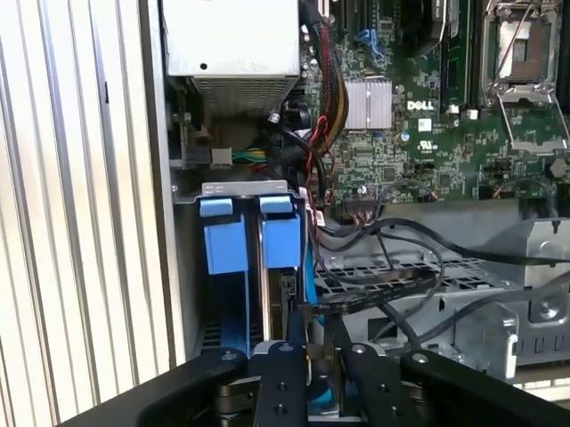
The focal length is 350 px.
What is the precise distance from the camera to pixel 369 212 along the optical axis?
337mm

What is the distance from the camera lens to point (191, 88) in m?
0.186

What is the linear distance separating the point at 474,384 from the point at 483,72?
0.342 metres

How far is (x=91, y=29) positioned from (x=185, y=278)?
23.8 centimetres

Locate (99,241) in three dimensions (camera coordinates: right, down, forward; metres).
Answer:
(-0.168, 0.021, 0.319)

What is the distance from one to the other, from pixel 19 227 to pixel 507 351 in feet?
1.278

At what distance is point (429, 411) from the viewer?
0.088 m

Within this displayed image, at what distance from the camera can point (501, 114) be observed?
1.101 ft

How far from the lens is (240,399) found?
9.4 cm

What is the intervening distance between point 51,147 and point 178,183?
0.610 feet

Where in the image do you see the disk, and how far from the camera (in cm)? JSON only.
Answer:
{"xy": [280, 239], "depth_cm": 19.0}

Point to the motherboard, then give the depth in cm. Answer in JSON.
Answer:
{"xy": [419, 132], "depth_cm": 33.6}

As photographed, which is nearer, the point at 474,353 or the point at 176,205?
the point at 176,205

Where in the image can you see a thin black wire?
(373, 298)

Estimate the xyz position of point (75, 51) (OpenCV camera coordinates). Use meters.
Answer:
(-0.176, -0.140, 0.293)

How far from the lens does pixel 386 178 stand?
0.337m

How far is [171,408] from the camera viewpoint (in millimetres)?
81

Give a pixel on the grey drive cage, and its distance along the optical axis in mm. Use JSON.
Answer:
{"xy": [233, 189], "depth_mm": 185}

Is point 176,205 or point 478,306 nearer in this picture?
point 176,205

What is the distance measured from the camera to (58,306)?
0.320 m

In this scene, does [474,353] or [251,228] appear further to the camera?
[474,353]
